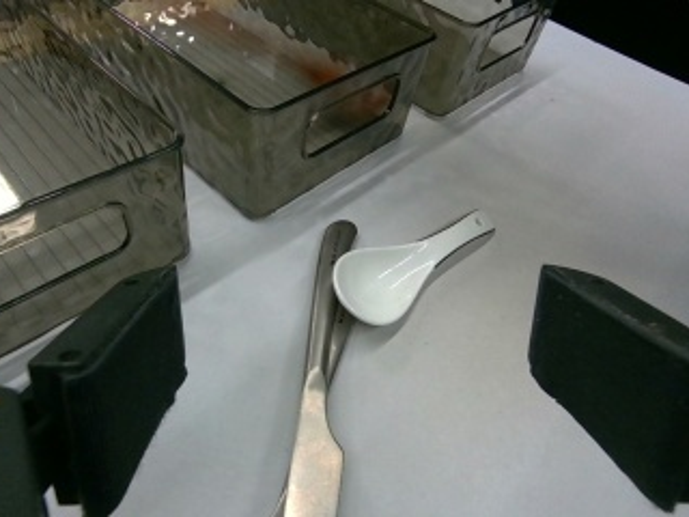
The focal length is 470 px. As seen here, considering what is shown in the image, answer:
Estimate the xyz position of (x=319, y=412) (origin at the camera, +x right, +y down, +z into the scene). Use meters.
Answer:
(-0.011, 0.066, 0.198)

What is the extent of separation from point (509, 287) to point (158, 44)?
0.787 ft

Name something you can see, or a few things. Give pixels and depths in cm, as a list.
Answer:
- white spoon (397,274): 25.5 cm

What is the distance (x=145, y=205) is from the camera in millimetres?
203

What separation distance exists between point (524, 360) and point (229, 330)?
15.3 cm

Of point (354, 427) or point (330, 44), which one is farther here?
point (330, 44)

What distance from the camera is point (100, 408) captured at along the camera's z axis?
0.204 feet

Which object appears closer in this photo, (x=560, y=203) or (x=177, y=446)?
(x=177, y=446)

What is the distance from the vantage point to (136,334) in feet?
0.242

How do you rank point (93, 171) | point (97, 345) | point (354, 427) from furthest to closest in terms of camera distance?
1. point (93, 171)
2. point (354, 427)
3. point (97, 345)

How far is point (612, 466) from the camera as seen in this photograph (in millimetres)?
220

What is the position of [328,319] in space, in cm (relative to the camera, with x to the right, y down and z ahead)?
(-0.8, 3.1, 23.5)

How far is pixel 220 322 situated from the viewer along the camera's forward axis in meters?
0.231

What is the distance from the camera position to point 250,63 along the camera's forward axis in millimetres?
382

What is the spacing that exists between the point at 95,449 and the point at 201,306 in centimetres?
17.6

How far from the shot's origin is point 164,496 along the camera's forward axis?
178 mm

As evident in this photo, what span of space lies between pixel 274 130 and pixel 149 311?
6.65 inches

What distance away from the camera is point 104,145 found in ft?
0.911
